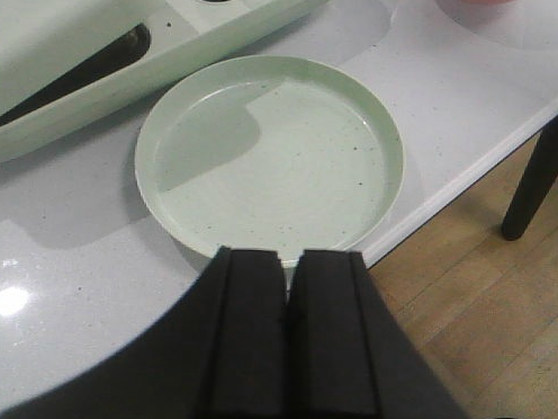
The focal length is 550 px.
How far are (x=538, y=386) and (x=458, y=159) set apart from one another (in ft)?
2.808

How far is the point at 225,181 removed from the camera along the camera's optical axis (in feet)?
1.254

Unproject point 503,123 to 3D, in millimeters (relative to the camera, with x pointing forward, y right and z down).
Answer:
(422, 174, -67)

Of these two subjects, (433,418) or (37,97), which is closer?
(433,418)

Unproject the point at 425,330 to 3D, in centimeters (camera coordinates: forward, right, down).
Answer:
(113.7, 29.7, 24.3)

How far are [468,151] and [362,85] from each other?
0.093 m

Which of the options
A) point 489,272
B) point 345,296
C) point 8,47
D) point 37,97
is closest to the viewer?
point 345,296

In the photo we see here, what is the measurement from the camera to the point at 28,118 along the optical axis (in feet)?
1.122

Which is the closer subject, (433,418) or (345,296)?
(433,418)

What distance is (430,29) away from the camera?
0.478m

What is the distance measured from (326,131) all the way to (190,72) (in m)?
0.111

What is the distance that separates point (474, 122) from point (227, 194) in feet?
0.656

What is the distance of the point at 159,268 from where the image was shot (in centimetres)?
35.3

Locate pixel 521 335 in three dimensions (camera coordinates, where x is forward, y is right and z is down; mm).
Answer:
(1135, 489, 251)

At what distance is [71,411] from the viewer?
0.223 ft

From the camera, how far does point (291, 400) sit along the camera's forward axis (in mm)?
81

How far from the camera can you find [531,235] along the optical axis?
125.4 centimetres

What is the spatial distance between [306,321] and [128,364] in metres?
0.028

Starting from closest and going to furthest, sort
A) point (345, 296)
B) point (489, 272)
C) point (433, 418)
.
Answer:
1. point (433, 418)
2. point (345, 296)
3. point (489, 272)

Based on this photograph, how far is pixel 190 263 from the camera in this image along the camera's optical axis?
0.355 m

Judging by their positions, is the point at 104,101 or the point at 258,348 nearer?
the point at 258,348

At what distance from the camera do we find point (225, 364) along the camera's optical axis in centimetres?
8.1

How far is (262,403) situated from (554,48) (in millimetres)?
490
